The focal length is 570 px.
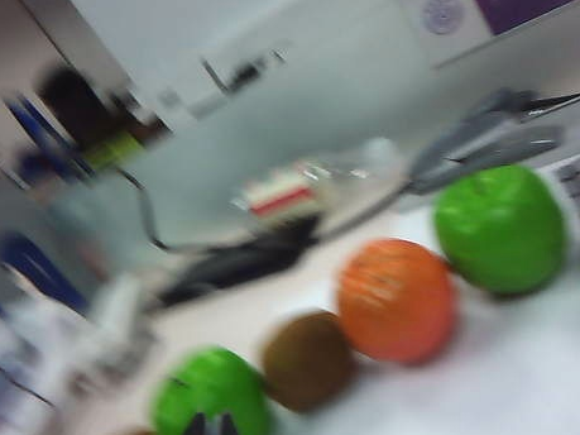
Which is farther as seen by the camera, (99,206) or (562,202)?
(99,206)

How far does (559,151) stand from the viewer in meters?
0.478

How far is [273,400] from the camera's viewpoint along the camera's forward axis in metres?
0.412

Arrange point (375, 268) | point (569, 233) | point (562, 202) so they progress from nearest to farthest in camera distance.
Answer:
point (375, 268)
point (569, 233)
point (562, 202)

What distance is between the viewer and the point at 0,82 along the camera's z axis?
4521mm

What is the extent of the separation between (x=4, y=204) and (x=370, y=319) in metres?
0.744

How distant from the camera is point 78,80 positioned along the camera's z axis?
2283 mm

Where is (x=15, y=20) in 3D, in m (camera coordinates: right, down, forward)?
(-2.332, -1.672, 4.765)

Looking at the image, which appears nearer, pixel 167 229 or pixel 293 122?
pixel 293 122

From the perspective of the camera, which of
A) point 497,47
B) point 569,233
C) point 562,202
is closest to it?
point 569,233

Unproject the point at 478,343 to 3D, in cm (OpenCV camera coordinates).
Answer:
(11.5, 7.7, 36.2)

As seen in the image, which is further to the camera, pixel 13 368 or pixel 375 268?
pixel 13 368

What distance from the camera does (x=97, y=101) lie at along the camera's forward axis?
7.635 ft

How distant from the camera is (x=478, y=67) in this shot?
55.7 cm

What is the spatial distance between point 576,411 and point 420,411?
0.088 m

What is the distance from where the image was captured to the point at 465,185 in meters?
0.376

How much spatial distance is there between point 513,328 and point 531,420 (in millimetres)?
68

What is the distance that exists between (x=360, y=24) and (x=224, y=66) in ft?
1.089

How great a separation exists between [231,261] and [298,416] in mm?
302

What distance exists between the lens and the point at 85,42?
5.184 m

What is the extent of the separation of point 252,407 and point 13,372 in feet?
1.542

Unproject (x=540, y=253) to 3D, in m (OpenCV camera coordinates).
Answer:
(0.148, 0.021, 0.350)

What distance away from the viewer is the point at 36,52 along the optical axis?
4824 millimetres
